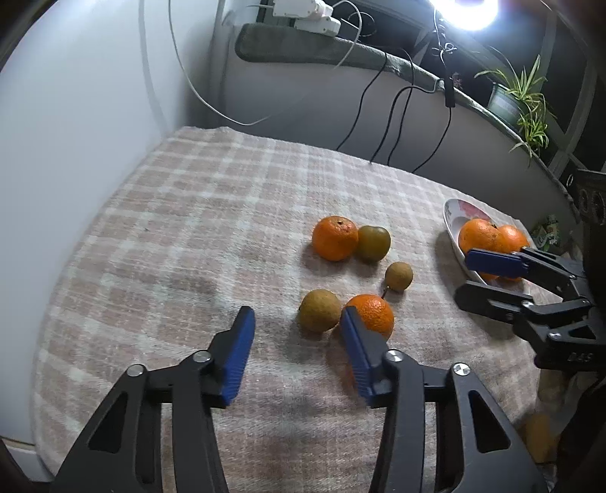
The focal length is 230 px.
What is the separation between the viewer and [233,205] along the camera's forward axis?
0.217 meters

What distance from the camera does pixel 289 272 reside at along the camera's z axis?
0.181 m

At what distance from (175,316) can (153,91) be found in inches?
11.40

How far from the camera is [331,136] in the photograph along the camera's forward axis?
455 mm

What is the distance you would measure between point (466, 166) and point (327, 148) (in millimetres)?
375

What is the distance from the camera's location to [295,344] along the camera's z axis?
0.474ft

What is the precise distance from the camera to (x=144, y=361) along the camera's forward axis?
11.1 cm

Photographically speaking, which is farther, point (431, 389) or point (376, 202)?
point (376, 202)

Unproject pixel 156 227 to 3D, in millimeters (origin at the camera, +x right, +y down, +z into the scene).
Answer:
(-128, -22, 181)

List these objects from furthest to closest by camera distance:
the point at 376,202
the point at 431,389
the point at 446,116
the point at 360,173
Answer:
the point at 446,116, the point at 360,173, the point at 376,202, the point at 431,389

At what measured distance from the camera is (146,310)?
0.133 m

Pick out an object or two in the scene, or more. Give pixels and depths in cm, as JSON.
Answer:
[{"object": "greenish fruit", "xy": [374, 243], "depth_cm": 19.4}, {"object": "small round brown fruit", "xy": [399, 277], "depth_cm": 17.8}, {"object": "mandarin", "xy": [335, 237], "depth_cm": 18.3}]

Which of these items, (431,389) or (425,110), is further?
(425,110)

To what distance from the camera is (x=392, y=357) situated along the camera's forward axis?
0.075 m

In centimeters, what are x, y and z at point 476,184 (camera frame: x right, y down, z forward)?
(50.1, -19.0, 49.5)

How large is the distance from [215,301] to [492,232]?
27.3 cm

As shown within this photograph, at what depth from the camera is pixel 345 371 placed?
13.7 cm

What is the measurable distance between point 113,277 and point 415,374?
0.656 feet
